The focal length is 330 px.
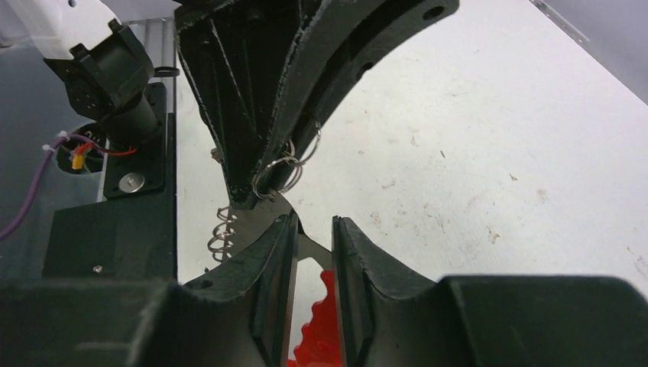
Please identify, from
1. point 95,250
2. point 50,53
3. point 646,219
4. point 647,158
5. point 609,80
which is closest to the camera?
point 50,53

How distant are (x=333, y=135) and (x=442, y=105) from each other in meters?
0.180

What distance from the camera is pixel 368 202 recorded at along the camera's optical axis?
1.315 ft

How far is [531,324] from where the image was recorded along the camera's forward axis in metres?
0.031

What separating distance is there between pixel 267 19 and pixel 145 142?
1.237 ft

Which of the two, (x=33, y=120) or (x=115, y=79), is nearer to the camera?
(x=115, y=79)

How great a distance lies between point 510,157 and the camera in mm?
445

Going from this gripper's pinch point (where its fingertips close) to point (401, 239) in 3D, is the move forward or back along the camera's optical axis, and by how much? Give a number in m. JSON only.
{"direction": "forward", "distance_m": 0.224}

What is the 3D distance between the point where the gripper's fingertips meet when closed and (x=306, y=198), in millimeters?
253

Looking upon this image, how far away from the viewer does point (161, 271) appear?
346 millimetres

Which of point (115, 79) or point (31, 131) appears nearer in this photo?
point (115, 79)

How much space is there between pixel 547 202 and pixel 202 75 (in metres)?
0.431

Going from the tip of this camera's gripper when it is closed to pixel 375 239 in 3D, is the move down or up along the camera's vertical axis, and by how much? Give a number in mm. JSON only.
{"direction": "down", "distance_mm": 46}

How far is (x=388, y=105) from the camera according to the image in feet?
1.629

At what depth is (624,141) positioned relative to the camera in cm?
46.8

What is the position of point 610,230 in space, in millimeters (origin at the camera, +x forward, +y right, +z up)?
(387, 341, -56)

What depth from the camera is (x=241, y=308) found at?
0.053 metres

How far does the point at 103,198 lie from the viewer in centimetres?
39.6

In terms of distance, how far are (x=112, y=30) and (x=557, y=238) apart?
21.19 inches

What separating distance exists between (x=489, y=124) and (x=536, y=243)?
0.614ft

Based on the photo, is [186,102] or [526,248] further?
[186,102]

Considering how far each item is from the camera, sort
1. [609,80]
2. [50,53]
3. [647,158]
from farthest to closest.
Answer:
[609,80], [647,158], [50,53]

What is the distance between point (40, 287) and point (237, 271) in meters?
0.052

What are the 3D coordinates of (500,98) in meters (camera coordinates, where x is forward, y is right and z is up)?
(0.513, 0.279, 0.132)

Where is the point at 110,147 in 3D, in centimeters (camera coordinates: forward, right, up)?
(42.9, -27.6, 4.6)

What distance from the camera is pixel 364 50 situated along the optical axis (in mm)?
121

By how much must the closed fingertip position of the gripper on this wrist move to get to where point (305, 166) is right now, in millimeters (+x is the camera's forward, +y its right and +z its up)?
(281, -18, 40)
